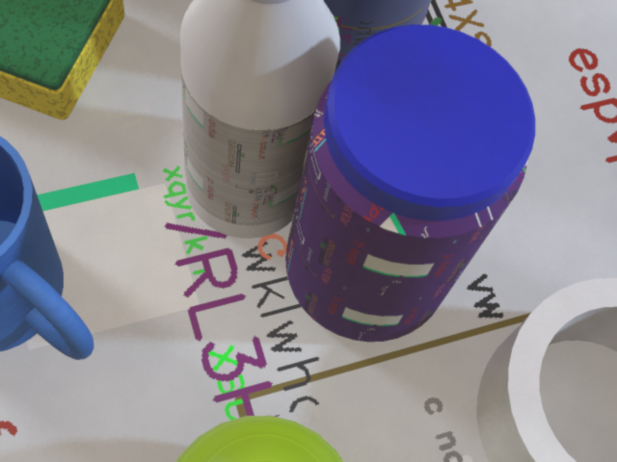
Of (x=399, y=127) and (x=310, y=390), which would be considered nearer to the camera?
(x=399, y=127)

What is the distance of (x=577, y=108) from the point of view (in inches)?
19.61

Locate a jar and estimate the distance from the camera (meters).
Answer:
(404, 178), 0.305 meters

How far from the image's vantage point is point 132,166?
1.500ft

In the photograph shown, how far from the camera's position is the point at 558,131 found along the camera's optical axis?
1.610ft

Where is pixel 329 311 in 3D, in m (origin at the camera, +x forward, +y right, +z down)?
(0.408, 0.009, 0.035)

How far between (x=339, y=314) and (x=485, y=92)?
0.126m

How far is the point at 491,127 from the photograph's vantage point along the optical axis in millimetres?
316

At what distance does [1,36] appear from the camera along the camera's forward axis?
440 millimetres

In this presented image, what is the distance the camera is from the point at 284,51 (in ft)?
1.072

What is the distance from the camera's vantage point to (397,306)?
0.384 metres

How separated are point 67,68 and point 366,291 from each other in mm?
180

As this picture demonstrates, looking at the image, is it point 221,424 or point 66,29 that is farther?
point 66,29

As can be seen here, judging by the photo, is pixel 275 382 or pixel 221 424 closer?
pixel 221 424

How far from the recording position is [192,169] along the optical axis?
1.358ft

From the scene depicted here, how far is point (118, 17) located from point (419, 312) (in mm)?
218

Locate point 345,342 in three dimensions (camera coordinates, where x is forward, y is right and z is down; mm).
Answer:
(432, 17, 51)

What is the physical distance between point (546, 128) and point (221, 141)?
0.657 feet
